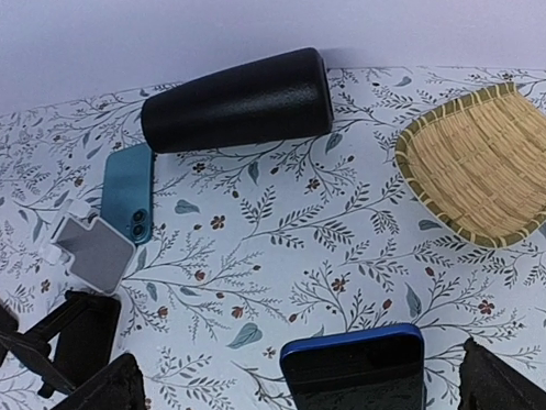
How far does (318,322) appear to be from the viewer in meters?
0.319

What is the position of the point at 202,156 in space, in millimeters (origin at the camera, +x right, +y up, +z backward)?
(-85, 58, -443)

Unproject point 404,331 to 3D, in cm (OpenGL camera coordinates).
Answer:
(6.0, -5.9, -15.8)

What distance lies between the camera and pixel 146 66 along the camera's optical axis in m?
0.506

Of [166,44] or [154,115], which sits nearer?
[154,115]

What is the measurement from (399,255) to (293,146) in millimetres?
173

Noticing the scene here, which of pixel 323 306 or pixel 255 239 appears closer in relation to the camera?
pixel 323 306

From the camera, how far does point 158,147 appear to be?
0.420 meters

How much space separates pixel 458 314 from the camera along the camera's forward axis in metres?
0.293

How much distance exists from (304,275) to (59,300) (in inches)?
11.21

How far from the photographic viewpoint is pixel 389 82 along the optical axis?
17.63 inches

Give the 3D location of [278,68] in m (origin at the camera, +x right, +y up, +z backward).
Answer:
(0.005, 0.138, -0.363)

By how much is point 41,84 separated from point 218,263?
475 mm

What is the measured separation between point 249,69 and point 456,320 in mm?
319

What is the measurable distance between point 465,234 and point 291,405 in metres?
0.208

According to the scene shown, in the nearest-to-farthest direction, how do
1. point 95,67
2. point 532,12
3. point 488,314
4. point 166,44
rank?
point 488,314, point 532,12, point 166,44, point 95,67

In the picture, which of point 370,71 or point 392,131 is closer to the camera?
point 392,131

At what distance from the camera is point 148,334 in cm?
34.2

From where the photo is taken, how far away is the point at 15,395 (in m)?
0.328

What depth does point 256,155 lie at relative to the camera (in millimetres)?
428

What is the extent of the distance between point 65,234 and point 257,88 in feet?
0.778

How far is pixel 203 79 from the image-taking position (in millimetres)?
397

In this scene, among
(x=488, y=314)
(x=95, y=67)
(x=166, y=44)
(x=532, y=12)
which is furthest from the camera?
(x=95, y=67)
